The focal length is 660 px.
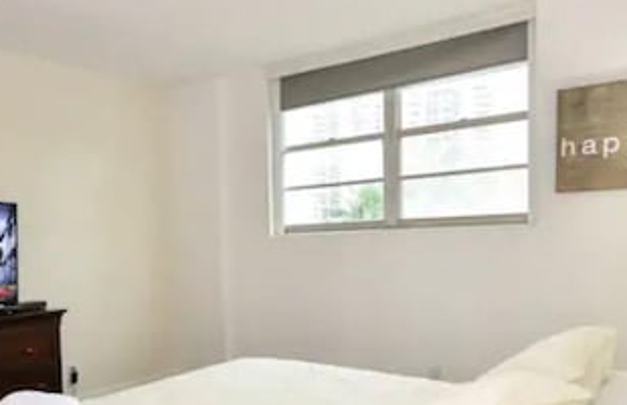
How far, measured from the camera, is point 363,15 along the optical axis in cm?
374

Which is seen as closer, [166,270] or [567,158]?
[567,158]

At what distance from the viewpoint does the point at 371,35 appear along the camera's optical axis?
4072 millimetres

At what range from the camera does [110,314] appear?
4.46m

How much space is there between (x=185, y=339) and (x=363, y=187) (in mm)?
1755

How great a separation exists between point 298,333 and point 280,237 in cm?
65

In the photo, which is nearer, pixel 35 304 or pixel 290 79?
pixel 35 304

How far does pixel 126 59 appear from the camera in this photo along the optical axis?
429cm

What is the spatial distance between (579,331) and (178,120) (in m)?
3.41

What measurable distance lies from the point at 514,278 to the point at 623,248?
1.70 ft

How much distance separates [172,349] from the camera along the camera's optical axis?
4.90 m

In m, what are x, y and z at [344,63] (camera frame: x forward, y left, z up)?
(4.29, -0.17, 0.84)

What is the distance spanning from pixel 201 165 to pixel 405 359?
2.00 meters

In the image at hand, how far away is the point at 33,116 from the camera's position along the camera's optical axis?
4060mm

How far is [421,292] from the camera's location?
12.9 feet

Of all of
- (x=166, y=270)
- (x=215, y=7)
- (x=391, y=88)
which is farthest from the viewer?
(x=166, y=270)

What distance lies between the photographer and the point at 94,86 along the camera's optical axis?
4.51m

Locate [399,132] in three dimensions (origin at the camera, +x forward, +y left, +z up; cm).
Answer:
(417, -49, 40)

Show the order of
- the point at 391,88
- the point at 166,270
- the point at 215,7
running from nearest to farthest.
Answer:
the point at 215,7
the point at 391,88
the point at 166,270

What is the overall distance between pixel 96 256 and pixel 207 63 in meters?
1.50

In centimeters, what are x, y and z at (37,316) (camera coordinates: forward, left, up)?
(341, 151, -62)

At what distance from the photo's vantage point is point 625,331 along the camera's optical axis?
3370 mm

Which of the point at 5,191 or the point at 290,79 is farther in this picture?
the point at 290,79
